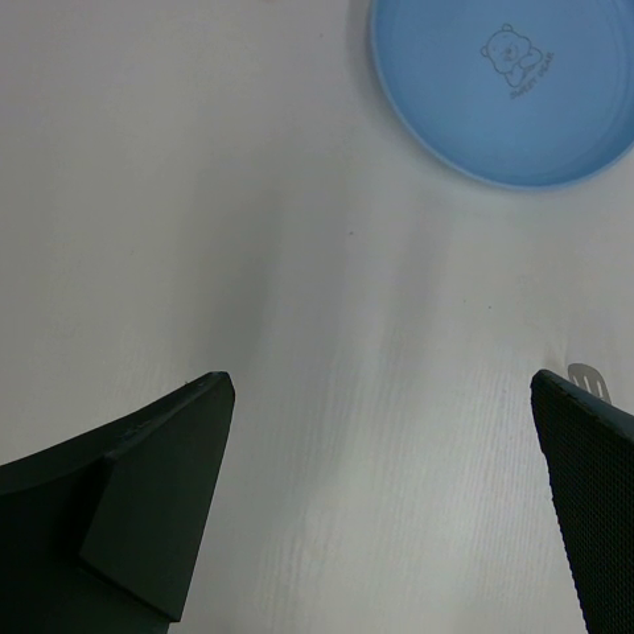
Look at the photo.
- Please report the distance between the lens and the light-blue plate near (527,93). Tell me briefly.
- Depth: 34.8 centimetres.
- so is the light-blue plate near (527,93) left of the tool tip or what
- no
